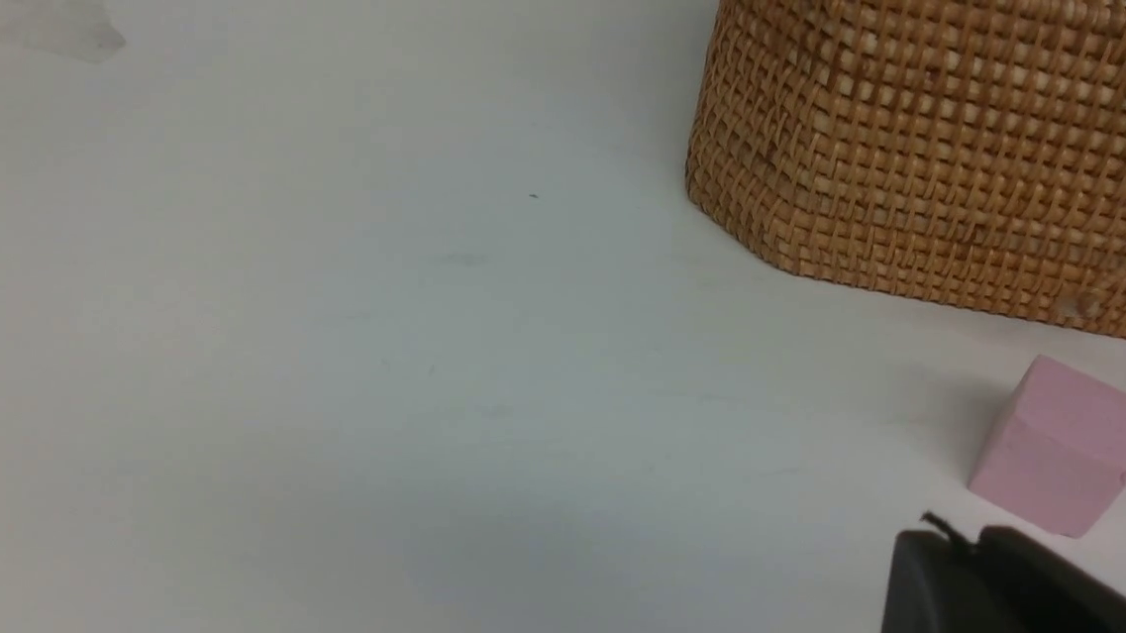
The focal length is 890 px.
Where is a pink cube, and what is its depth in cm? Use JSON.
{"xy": [1064, 444], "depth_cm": 25.5}
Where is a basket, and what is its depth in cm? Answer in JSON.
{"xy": [967, 155], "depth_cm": 30.1}
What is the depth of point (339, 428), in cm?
25.6
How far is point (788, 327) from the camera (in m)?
0.321
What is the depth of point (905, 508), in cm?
26.9
